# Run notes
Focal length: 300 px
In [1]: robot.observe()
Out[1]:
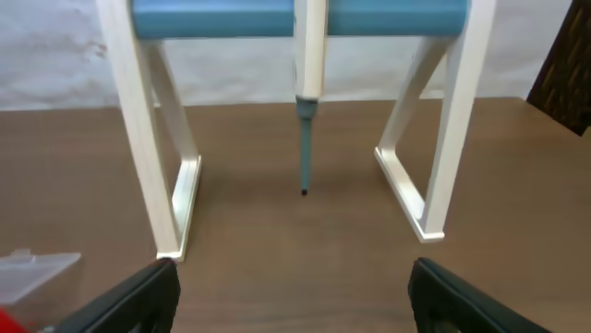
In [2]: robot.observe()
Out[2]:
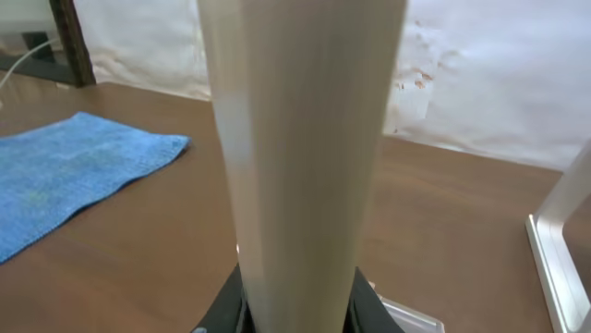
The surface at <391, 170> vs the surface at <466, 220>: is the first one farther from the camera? yes
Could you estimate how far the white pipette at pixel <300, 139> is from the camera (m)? 0.045 m
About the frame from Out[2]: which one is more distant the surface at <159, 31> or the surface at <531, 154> the surface at <159, 31>
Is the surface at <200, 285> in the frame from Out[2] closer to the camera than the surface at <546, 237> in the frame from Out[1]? yes
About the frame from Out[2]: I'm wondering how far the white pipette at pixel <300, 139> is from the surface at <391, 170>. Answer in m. 0.405 m
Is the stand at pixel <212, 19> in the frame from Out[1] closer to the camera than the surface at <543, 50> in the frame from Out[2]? yes
